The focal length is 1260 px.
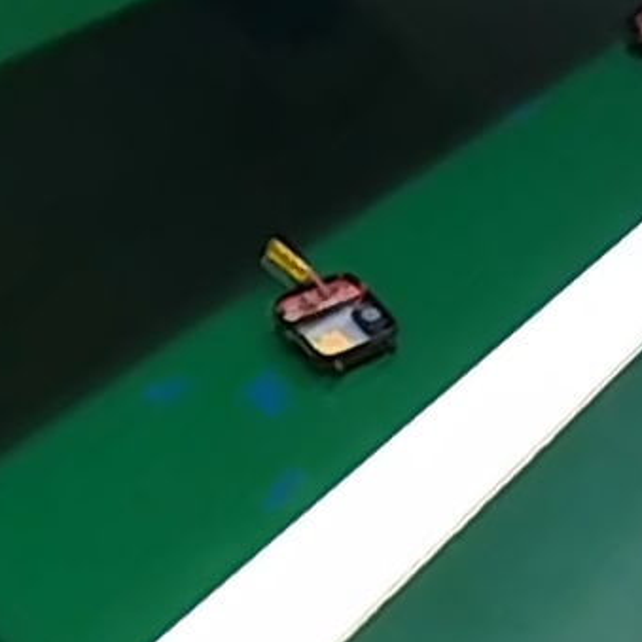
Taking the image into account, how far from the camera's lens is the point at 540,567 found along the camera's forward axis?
408 mm

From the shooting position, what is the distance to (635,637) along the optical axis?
1.284 feet

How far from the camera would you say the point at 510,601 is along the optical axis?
0.396m

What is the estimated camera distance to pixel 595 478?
42.9 cm

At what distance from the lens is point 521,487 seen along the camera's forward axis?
0.426 metres

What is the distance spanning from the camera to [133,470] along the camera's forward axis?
439mm

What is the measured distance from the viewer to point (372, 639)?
0.384 meters

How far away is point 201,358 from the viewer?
19.32 inches

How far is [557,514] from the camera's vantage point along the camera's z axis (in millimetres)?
421
